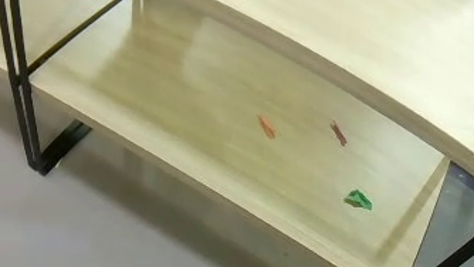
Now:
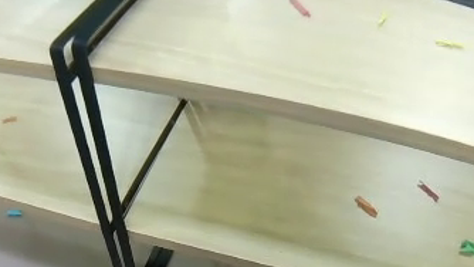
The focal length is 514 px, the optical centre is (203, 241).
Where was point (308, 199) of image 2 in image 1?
[211, 103]
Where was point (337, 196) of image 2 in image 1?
[241, 108]
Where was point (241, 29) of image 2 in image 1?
out of view
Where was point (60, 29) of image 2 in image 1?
out of view
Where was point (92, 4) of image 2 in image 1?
out of view
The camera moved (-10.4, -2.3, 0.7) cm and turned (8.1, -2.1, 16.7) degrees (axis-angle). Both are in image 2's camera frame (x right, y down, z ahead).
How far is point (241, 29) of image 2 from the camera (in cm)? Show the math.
Same point in image 1: out of view, so can't triangulate
Depth by eye: about 34.6 cm
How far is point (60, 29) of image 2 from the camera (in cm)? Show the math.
Same point in image 1: out of view, so can't triangulate
Depth by eye: about 35.8 cm
